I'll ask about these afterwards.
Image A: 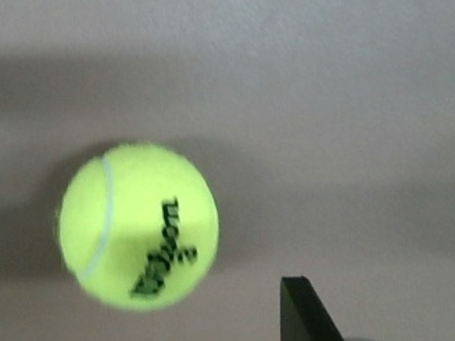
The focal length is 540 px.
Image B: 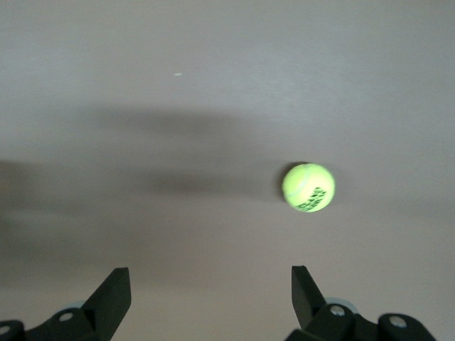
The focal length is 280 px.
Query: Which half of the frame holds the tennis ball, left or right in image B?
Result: Right
